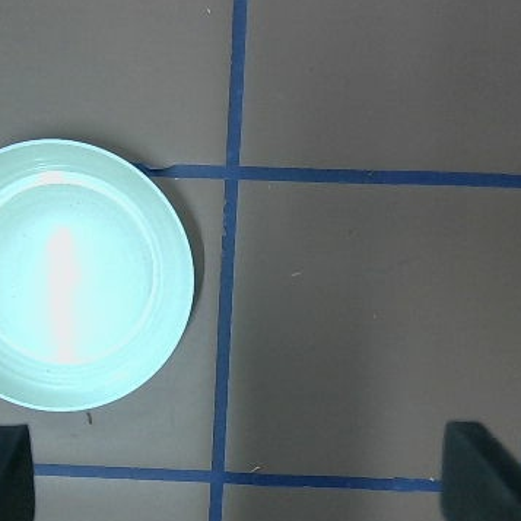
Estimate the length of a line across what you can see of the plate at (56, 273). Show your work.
Real size ≈ 19.8 cm
Opposite edges: (56, 140), (56, 409)
Size in pixels = 409 - 140 = 269 px
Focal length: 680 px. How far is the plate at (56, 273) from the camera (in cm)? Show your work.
Distance from the camera = focal length * real size / size in pixels = 680 * 19.8 / 269 = 50.1 cm
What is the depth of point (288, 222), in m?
0.504
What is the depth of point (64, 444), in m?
0.538
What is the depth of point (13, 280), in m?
0.511
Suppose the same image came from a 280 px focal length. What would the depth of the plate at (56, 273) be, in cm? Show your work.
Distance from the camera = focal length * real size / size in pixels = 280 * 19.8 / 269 = 20.6 cm
